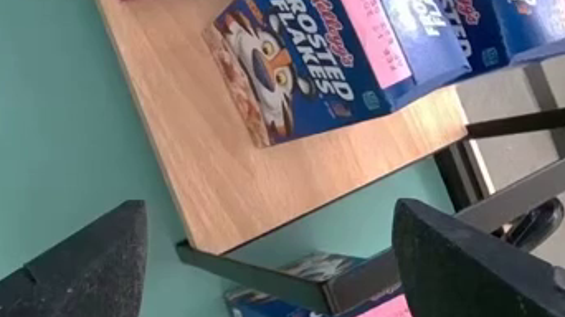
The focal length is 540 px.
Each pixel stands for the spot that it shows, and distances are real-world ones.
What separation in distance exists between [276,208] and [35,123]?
0.482 ft

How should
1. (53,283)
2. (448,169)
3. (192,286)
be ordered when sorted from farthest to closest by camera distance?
(448,169), (192,286), (53,283)

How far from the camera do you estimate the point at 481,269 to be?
7.9 cm

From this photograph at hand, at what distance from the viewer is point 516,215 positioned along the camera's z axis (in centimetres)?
19.2

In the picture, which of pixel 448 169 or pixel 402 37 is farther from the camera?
pixel 448 169

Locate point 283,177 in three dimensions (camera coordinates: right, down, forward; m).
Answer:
(0.000, 0.011, 0.310)

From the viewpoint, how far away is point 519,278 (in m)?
0.07

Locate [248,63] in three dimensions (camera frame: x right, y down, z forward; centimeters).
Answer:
(-1.7, -4.7, 26.5)

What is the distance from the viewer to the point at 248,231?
0.988 feet

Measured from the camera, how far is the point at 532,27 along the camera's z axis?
0.22 meters

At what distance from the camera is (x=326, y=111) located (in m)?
0.23

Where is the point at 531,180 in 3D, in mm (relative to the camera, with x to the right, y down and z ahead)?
(87, 8, 197)

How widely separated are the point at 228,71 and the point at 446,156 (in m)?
0.18

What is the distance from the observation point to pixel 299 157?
313mm

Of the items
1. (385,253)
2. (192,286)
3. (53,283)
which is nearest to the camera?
(53,283)

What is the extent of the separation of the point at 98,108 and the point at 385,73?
7.44 inches

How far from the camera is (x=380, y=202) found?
385 mm

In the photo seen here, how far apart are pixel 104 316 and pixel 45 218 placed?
244 mm

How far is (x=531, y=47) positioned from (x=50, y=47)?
250 millimetres

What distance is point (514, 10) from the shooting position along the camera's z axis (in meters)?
0.22

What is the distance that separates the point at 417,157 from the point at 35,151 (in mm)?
230

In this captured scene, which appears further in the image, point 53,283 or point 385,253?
point 385,253

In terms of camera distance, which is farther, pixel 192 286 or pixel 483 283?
pixel 192 286
